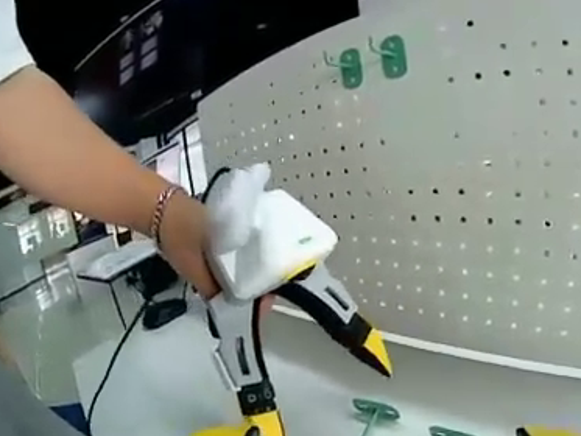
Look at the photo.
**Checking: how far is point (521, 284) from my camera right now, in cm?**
About 23 cm

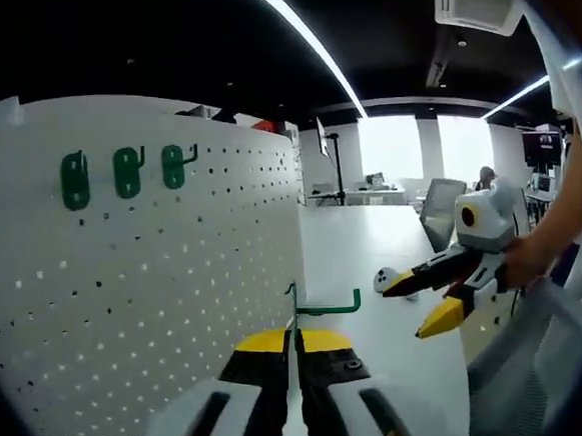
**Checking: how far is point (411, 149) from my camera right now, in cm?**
About 471 cm

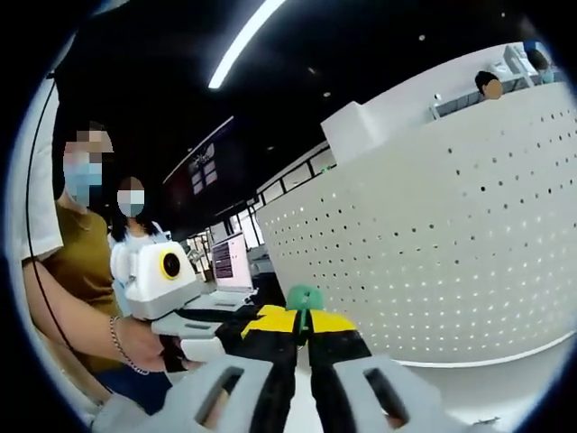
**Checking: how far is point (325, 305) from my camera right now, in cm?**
About 36 cm

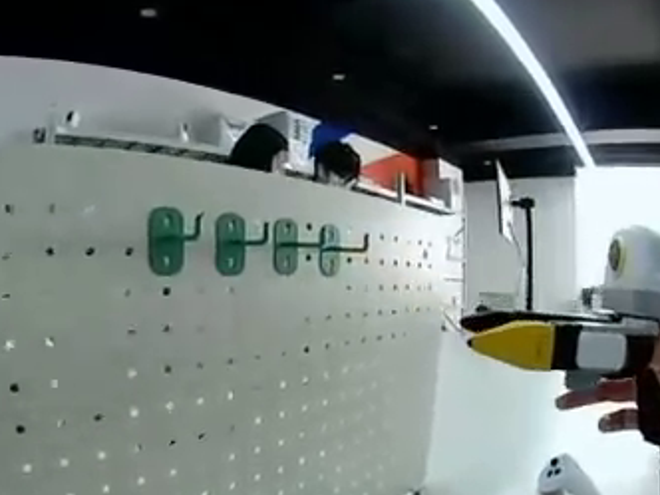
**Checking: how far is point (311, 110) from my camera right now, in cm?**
About 376 cm

